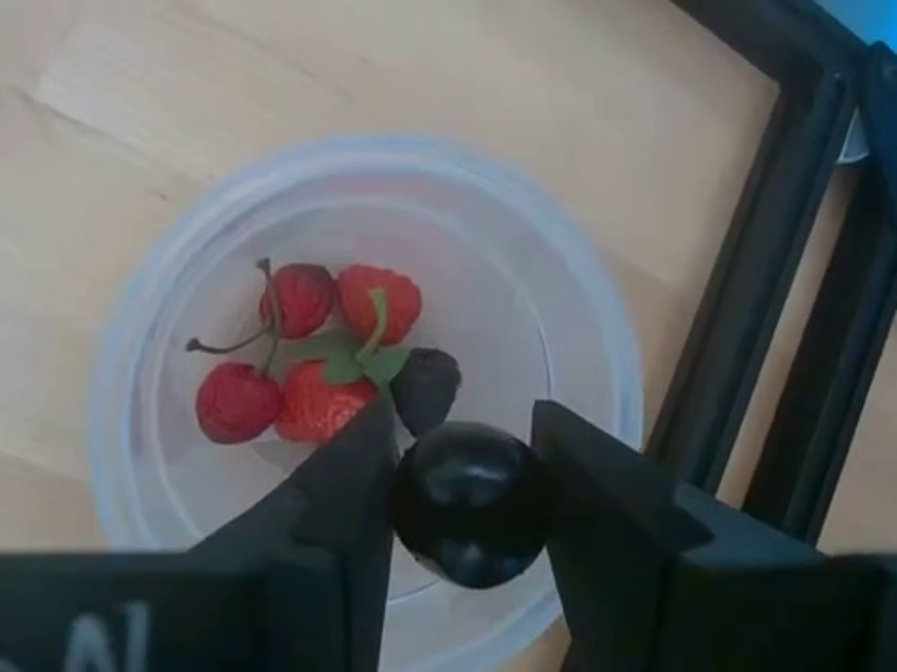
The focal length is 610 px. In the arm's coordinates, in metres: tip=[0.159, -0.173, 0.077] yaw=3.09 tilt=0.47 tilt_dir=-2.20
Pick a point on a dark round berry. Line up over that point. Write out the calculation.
Dark round berry: pixel (475, 493)
Spot straight below the gripper: (472, 436)
Error right in the picture ≈ -0.007 m
Error up in the picture ≈ -0.005 m
Picture right, in the arm's axes = (cos(yaw), sin(yaw)) = (cos(3.09), sin(3.09)) = (-0.999, 0.052)
Picture up, in the arm's axes = (-sin(yaw), cos(yaw)) = (-0.052, -0.999)
Move = error right × picture right + error up × picture up = -0.007 × (-0.999, 0.052) + (-0.005) × (-0.052, -0.999) = (0.007, 0.005) m
New position = tip + move = (0.159, -0.173) + (0.007, 0.005) = (0.166, -0.168) m
Length of the move = √(0.007² + 0.005²) = 0.009 m
Lined up to begin with (within 0.02 m)? 0.009 < 0.02, so yes
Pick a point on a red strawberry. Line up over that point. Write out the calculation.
Red strawberry: pixel (363, 277)
Spot straight below the gripper: (472, 436)
Error right in the picture ≈ -0.008 m
Error up in the picture ≈ 0.036 m
Picture right, in the arm's axes = (cos(yaw), sin(yaw)) = (cos(3.09), sin(3.09)) = (-0.999, 0.052)
Picture up, in the arm's axes = (-sin(yaw), cos(yaw)) = (-0.052, -0.999)
Move = error right × picture right + error up × picture up = -0.008 × (-0.999, 0.052) + 0.036 × (-0.052, -0.999) = (0.006, -0.036) m
New position = tip + move = (0.159, -0.173) + (0.006, -0.036) = (0.165, -0.209) m
Length of the move = √(0.006² + (-0.036)²) = 0.036 m
Lined up to begin with (within 0.02 m)? 0.036 ≥ 0.02, so no
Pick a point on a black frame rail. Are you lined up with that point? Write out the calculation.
Black frame rail: pixel (845, 77)
Spot straight below the gripper: (472, 436)
Error right in the picture ≈ 0.178 m
Error up in the picture ≈ 0.120 m
Picture right, in the arm's axes = (cos(yaw), sin(yaw)) = (cos(3.09), sin(3.09)) = (-0.999, 0.052)
Picture up, in the arm's axes = (-sin(yaw), cos(yaw)) = (-0.052, -0.999)
Move = error right × picture right + error up × picture up = 0.178 × (-0.999, 0.052) + 0.120 × (-0.052, -0.999) = (-0.184, -0.111) m
New position = tip + move = (0.159, -0.173) + (-0.184, -0.111) = (-0.025, -0.284) m
Length of the move = √((-0.184)² + (-0.111)²) = 0.215 m
Lined up (within 0.02 m)? 0.215 ≥ 0.02, so no
